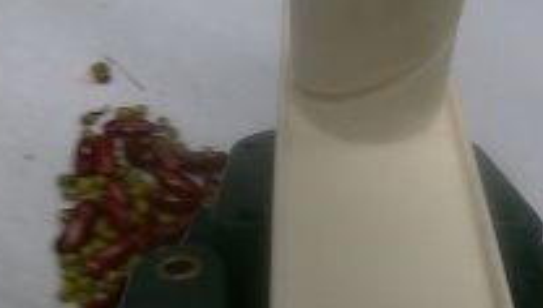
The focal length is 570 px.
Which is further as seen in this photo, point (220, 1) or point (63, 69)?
point (220, 1)

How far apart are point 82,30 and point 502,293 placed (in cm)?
18.5

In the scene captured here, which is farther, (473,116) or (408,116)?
(473,116)

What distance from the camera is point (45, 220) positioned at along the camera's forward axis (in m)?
0.159

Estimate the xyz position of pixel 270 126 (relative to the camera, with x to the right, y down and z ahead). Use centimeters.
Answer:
(0.0, -0.9, 19.8)

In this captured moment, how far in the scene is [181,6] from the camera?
23.4cm

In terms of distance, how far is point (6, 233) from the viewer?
0.508 ft

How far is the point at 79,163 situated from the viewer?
0.562 ft

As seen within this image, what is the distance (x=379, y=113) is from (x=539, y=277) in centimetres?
3.6

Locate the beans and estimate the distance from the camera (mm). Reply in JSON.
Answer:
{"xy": [116, 212], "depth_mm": 160}

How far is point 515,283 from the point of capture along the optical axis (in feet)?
0.246

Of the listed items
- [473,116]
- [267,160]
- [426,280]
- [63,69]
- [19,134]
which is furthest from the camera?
[473,116]

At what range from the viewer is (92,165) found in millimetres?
170

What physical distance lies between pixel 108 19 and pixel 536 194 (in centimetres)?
17.2

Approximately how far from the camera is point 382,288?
0.242 ft

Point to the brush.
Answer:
(379, 110)

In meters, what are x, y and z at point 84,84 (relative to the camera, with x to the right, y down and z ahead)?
(-0.062, -0.023, 0.195)

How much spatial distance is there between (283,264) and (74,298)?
0.088 meters

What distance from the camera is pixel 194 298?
67 millimetres
